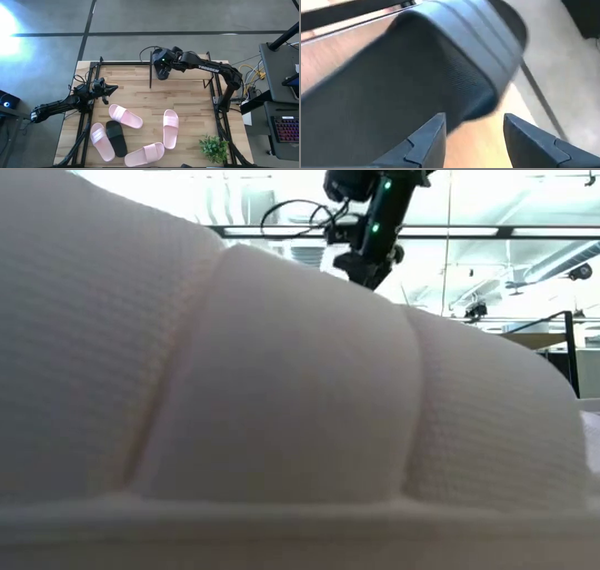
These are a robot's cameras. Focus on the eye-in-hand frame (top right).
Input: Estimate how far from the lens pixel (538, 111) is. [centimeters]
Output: 170.8
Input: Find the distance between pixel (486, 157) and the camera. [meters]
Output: 0.350
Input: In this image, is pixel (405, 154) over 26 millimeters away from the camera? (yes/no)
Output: yes
